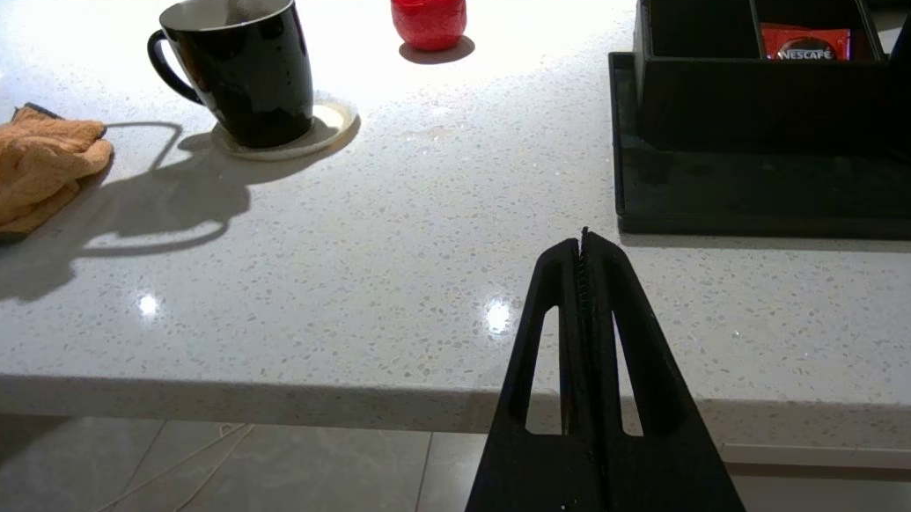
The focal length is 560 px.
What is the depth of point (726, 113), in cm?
38.8
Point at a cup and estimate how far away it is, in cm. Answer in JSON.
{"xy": [241, 65], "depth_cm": 38.2}
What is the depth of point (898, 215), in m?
0.33
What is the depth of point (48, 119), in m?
0.42
